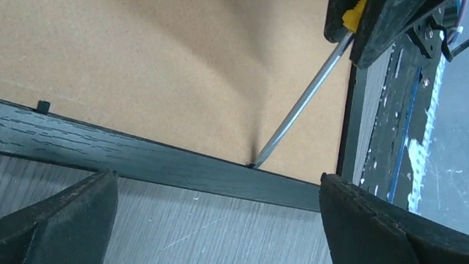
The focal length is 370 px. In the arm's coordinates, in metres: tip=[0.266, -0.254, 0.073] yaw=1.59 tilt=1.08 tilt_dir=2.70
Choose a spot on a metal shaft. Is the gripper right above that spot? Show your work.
Metal shaft: at (346, 41)
Going straight down, the gripper lands at: (171, 173)
Gap right in the image ~ 0.073 m
Gap up in the image ~ 0.067 m
Image right, in the arm's axes = (cos(yaw), sin(yaw)) = (cos(1.59), sin(1.59)) = (-0.019, 1.000)
Image up, in the arm's axes = (-sin(yaw), cos(yaw)) = (-1.000, -0.019)
Move = gap right * image right + gap up * image up = 0.073 * (-0.019, 1.000) + 0.067 * (-1.000, -0.019) = (-0.068, 0.072) m
New position = tip + move = (0.266, -0.254) + (-0.068, 0.072) = (0.198, -0.182) m
Distance to move = sqrt((-0.068)**2 + 0.072**2) = 0.099 m
Lined up (within 0.02 m)? 0.099 >= 0.02, so no
